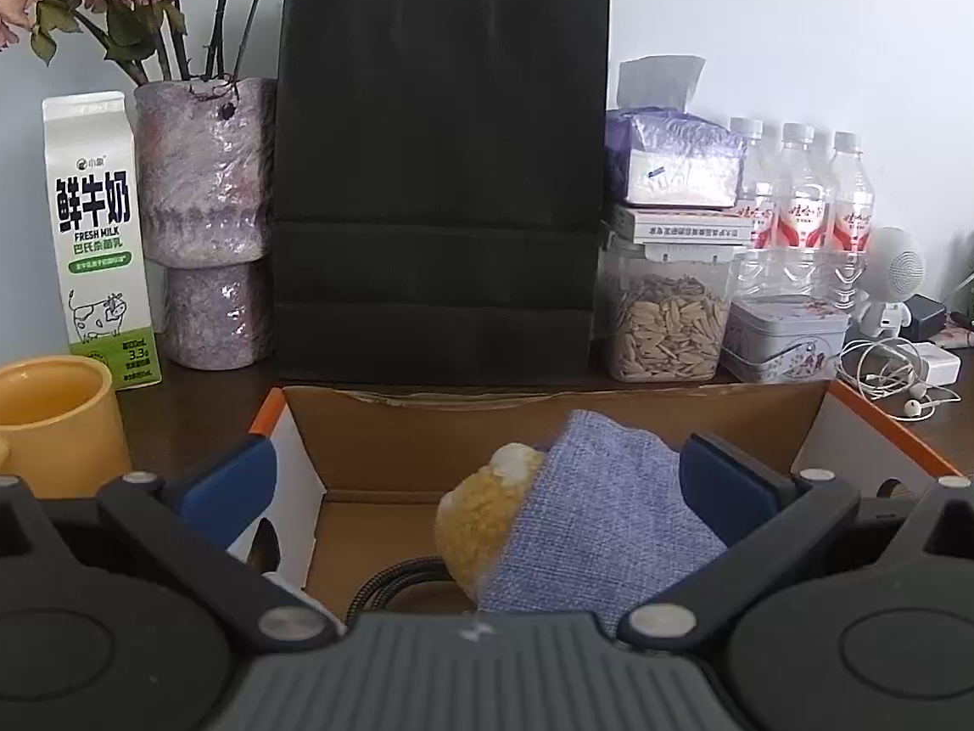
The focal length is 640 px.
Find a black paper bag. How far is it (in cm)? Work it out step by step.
Position in the image: (441, 173)
Edges: (277, 120), (602, 132)
Size in the image = sqrt((602 - 277)^2 + (132 - 120)^2) = 325 px
Real size: about 24.6 cm
Depth = focal length * real size / size in the image = 640 * 24.6 / 325 = 48.4 cm
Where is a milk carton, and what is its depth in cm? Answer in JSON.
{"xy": [97, 237], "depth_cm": 41.1}
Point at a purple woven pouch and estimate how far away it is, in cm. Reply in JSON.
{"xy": [602, 523], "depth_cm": 19.8}
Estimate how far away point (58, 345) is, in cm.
59.8
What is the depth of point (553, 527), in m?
0.20
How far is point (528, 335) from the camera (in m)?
0.50
